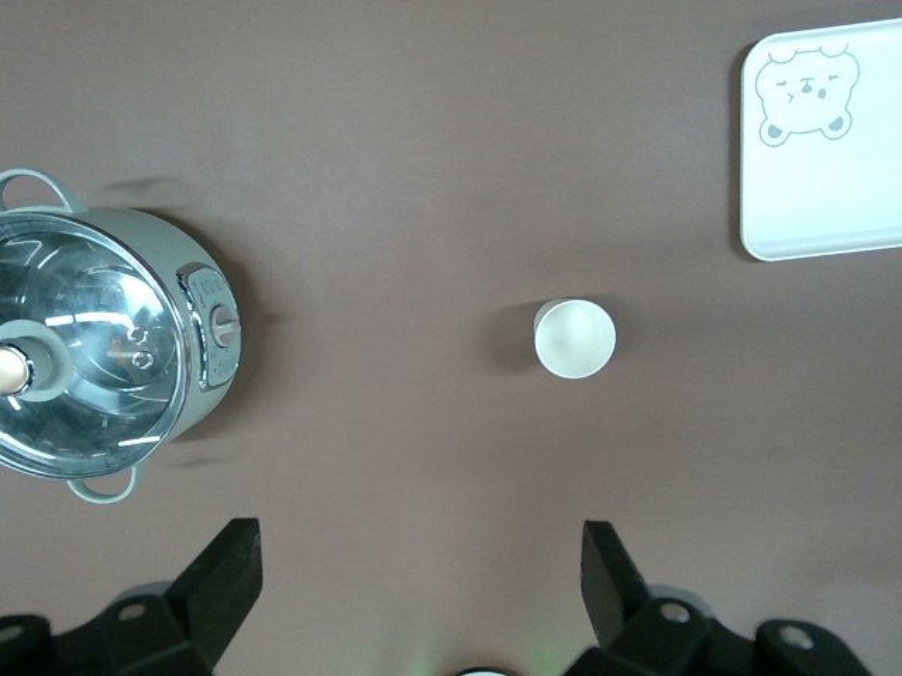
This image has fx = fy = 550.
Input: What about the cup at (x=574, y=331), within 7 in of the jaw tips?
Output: no
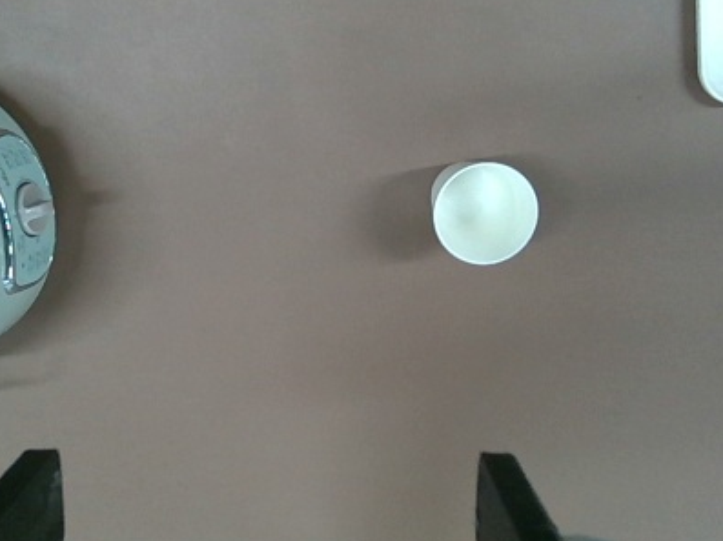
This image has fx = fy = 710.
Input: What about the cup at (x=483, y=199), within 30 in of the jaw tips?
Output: yes
